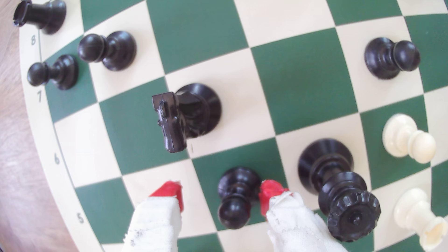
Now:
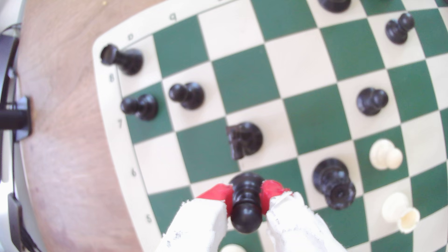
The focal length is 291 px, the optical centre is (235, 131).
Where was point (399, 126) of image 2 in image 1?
[422, 97]
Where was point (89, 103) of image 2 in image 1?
[14, 74]
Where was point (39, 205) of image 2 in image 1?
out of view
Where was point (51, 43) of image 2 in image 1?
out of view
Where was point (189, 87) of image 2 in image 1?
[112, 39]
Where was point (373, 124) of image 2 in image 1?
[388, 91]
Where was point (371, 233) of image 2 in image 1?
[376, 242]
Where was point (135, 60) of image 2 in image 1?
[54, 13]
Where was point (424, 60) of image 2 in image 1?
[447, 15]
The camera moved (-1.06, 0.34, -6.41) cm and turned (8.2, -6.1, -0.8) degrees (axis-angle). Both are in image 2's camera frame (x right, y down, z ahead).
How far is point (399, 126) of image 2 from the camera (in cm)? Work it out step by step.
Match in image 1: (422, 97)
Lens distortion: too large to triangulate
Estimated depth ≈ 16.2 cm
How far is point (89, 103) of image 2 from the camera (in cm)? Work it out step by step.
Match in image 1: (14, 74)
Lens distortion: too large to triangulate
Estimated depth ≈ 21.1 cm
